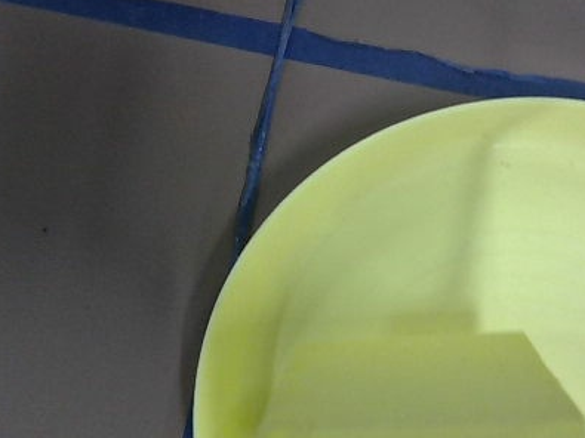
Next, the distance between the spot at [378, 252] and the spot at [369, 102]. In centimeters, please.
4.7
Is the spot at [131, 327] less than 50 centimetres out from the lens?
Yes.
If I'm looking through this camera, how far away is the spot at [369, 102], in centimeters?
21.3
